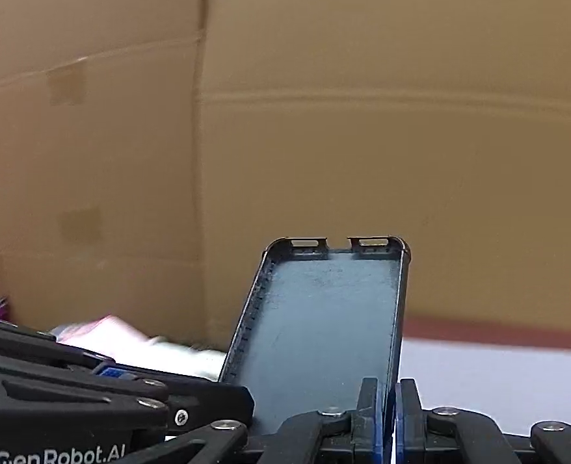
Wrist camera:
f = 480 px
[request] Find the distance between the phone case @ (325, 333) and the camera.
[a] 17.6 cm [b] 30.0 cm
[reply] a
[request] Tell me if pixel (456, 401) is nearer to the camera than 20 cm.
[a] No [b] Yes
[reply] a
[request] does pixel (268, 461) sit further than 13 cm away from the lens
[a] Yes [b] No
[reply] b
